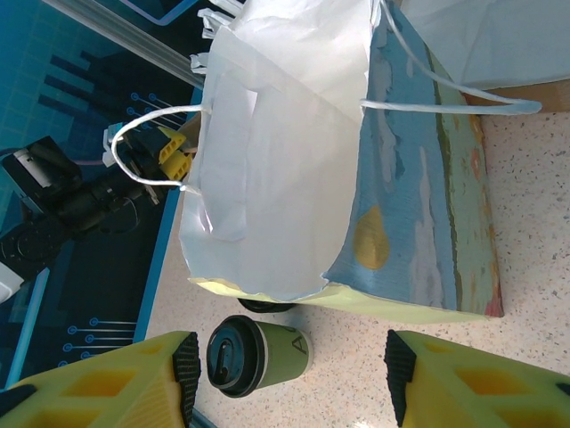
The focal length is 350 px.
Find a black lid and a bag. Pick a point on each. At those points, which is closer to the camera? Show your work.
Black lid: pixel (236, 351), depth ≈ 37.9 cm
Bag: pixel (276, 218), depth ≈ 29.2 cm
Comparison: 29.2 < 37.9
Closer to the camera: bag
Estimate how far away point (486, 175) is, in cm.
35.9
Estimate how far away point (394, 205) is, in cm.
18.5
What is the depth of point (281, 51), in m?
0.298
